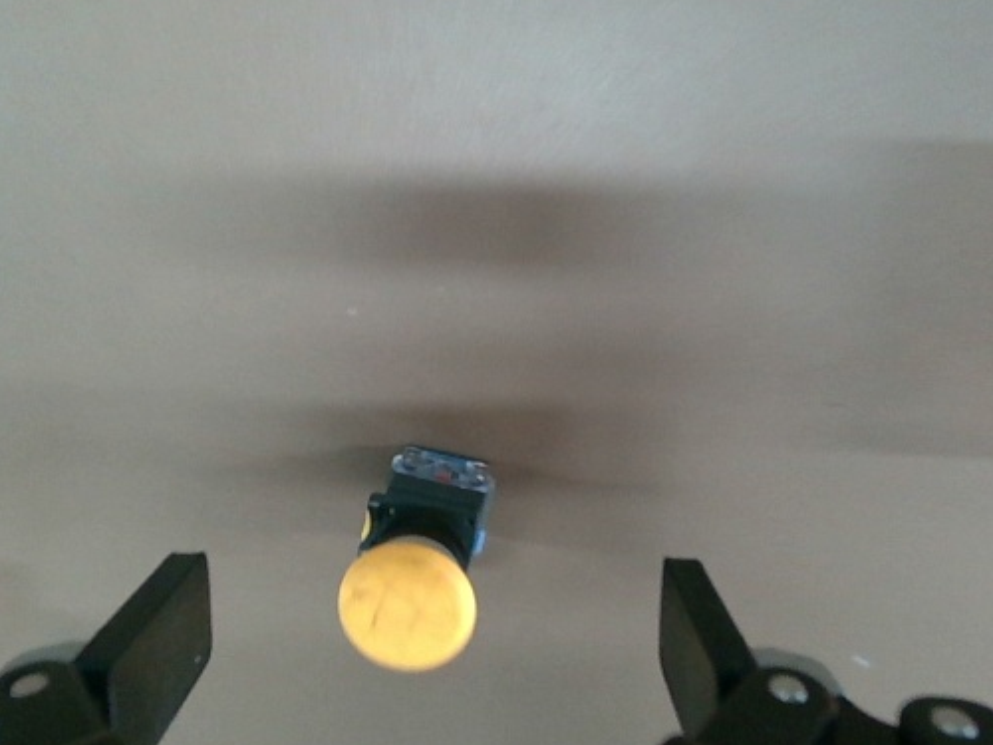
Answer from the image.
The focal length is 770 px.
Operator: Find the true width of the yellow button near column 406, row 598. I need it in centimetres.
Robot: 3.8
